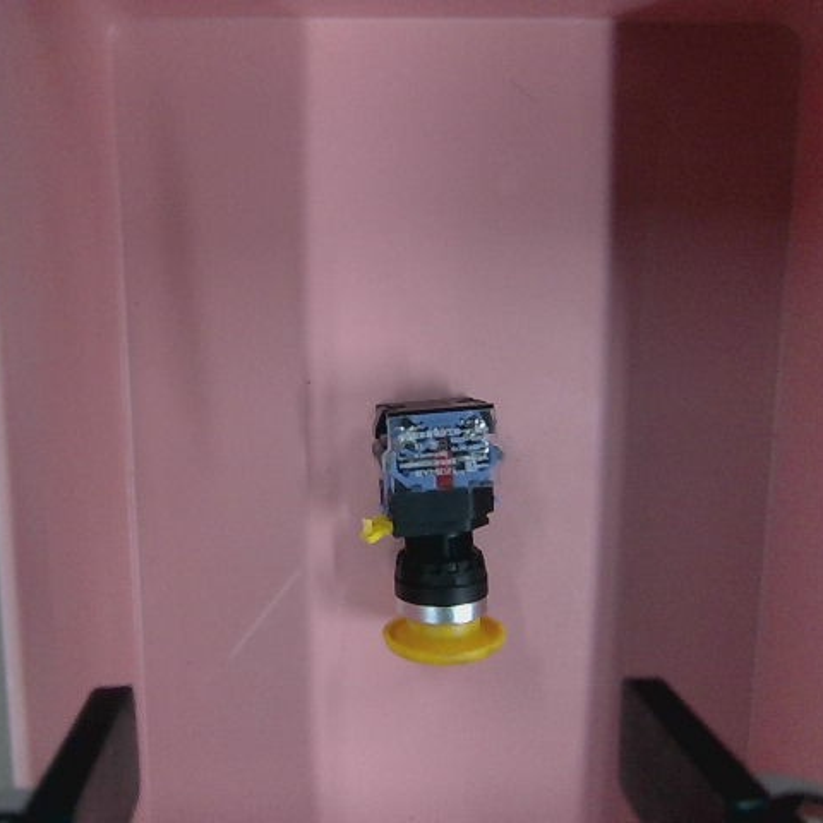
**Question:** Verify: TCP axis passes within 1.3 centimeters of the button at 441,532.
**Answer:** no

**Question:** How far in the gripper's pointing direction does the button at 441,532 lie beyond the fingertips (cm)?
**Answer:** ~7.2 centimeters

